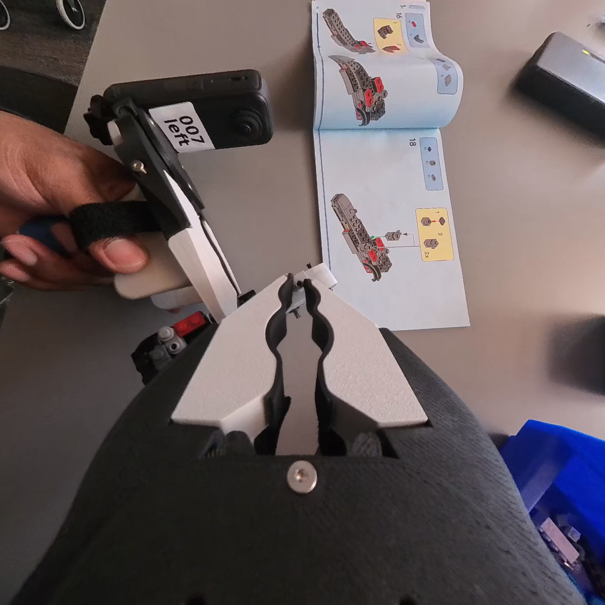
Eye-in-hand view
[request] Which is nearest the camera out of the counter at x=267, y=202 and the point at x=93, y=24?
1: the point at x=93, y=24
2: the counter at x=267, y=202
[reply] 2
[request] Depth estimate for the dark box at x=563, y=82, please.
1: 24.4 cm
2: 213.6 cm
3: 50.3 cm
4: 103.6 cm
[reply] 1
[request] From the camera, how far is the open instruction booklet at x=386, y=183?
1: 10.4 cm
2: 24.0 cm
3: 15.8 cm
4: 36.5 cm
[reply] 2
[request] Checking: how far is the point at x=372, y=110 from my camera right now?
1: 79.3 cm
2: 34.1 cm
3: 52.0 cm
4: 22.3 cm
[reply] 4
